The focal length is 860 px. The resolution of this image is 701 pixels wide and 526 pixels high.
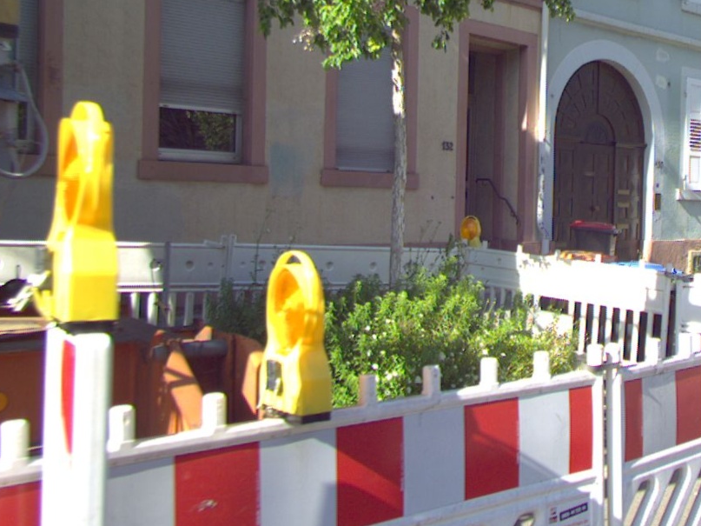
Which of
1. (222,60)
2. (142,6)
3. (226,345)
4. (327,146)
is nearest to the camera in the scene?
(226,345)

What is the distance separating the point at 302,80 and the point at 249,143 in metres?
1.00

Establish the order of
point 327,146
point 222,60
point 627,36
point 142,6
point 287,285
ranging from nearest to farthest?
1. point 287,285
2. point 142,6
3. point 222,60
4. point 327,146
5. point 627,36

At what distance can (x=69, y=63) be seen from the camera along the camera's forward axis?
8957 millimetres

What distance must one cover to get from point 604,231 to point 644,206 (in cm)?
235

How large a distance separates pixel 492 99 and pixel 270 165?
4362 mm

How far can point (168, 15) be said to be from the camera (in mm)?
9662

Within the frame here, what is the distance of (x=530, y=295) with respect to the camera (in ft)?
24.0

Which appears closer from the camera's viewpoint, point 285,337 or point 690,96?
point 285,337

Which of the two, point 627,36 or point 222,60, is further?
point 627,36

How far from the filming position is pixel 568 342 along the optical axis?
21.9 ft

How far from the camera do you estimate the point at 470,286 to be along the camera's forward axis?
22.1ft

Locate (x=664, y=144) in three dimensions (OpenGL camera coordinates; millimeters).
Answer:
(5502, 1977, -14441)

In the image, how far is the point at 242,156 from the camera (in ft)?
33.6

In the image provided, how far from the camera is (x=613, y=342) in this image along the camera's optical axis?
714cm

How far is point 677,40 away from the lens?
14.5 metres

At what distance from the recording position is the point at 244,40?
10143 mm

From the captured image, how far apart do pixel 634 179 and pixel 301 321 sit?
9.82 metres

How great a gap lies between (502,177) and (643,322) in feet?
21.1

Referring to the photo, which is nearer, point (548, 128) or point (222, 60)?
point (222, 60)

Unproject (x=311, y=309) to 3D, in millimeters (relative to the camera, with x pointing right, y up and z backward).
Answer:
(-265, -321, -6406)

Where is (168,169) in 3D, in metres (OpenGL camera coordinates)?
(-1.90, 0.97, -9.55)

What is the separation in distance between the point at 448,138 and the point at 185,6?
386 centimetres
